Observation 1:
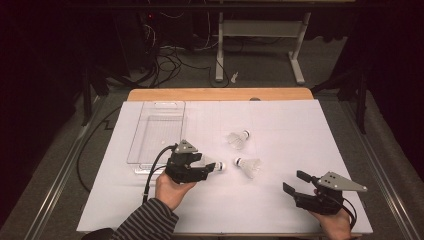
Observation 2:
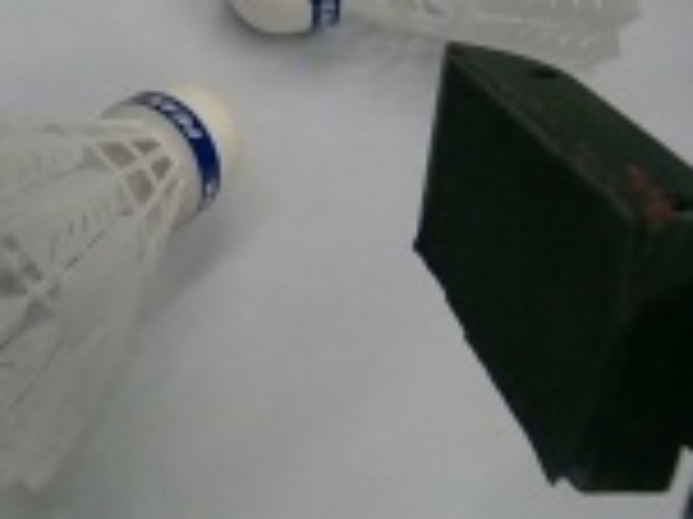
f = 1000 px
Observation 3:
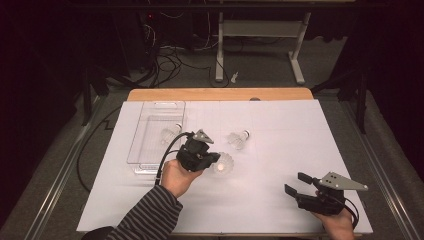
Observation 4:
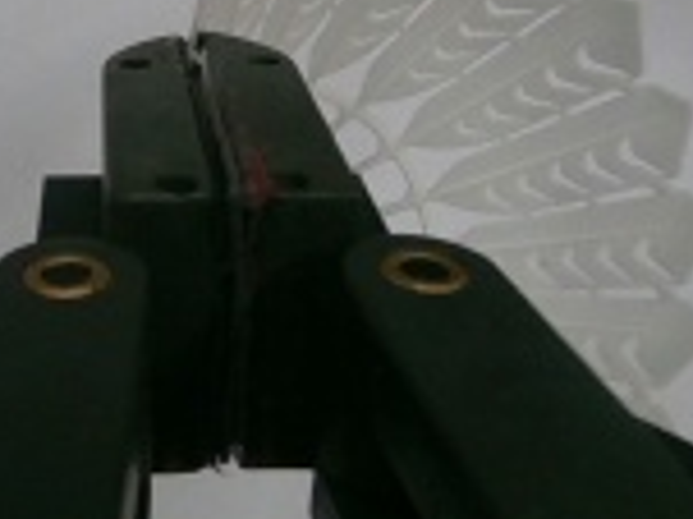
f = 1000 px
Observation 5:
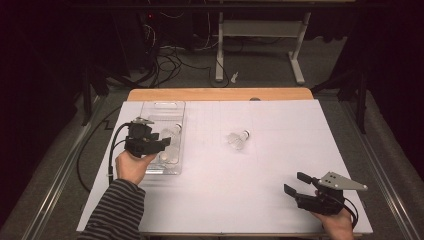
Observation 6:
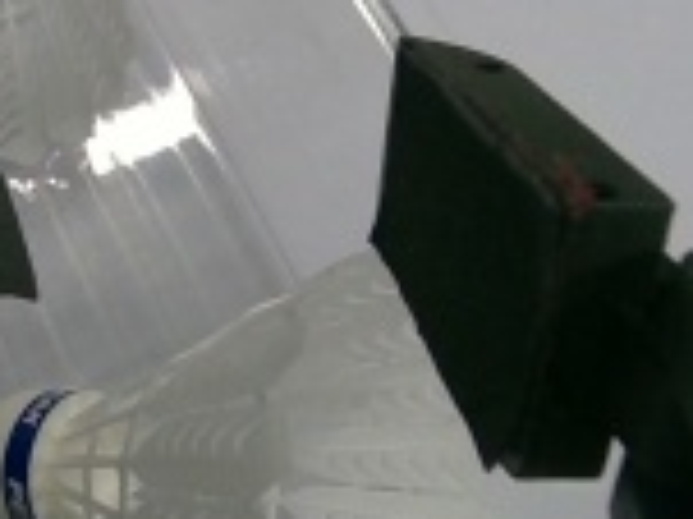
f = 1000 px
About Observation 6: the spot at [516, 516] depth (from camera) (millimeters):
209
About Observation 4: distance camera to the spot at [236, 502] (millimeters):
189
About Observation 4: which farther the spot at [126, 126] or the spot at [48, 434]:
spot at [126, 126]
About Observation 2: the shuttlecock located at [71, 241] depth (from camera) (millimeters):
143
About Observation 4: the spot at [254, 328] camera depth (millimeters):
90
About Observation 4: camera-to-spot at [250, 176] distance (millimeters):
93
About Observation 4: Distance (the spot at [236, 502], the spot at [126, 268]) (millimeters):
118
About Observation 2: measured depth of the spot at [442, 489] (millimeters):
194
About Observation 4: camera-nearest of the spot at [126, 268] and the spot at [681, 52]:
spot at [126, 268]
